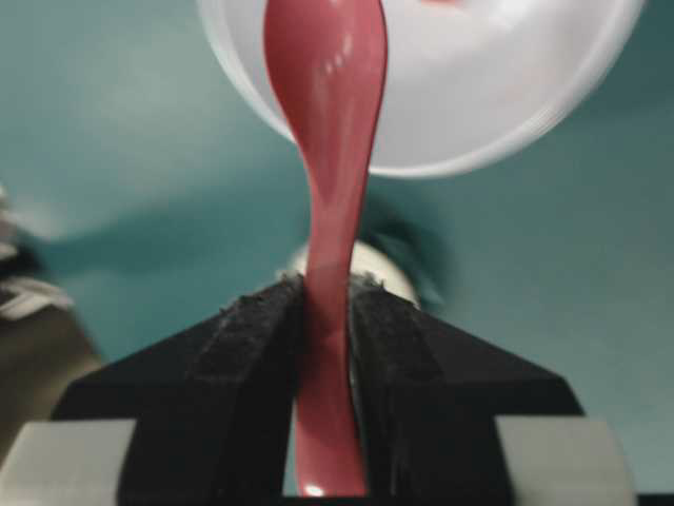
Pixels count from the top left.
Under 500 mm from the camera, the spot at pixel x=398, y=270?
Yes.

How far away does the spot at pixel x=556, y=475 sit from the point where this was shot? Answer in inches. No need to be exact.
3 in.

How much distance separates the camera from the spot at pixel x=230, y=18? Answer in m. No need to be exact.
0.25 m.

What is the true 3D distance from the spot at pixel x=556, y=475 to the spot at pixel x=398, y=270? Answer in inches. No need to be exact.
10 in.

